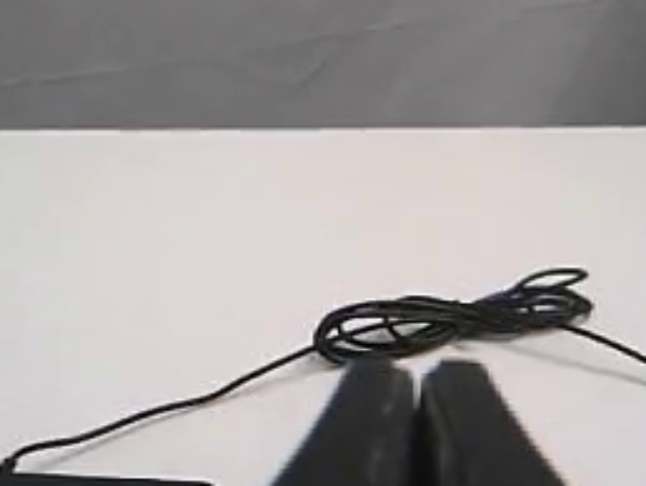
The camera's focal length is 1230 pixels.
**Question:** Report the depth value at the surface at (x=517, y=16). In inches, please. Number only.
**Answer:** 41.6

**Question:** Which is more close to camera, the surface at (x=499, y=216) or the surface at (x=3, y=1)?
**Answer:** surface at (x=499, y=216)

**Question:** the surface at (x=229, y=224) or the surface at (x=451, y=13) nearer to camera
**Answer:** surface at (x=229, y=224)

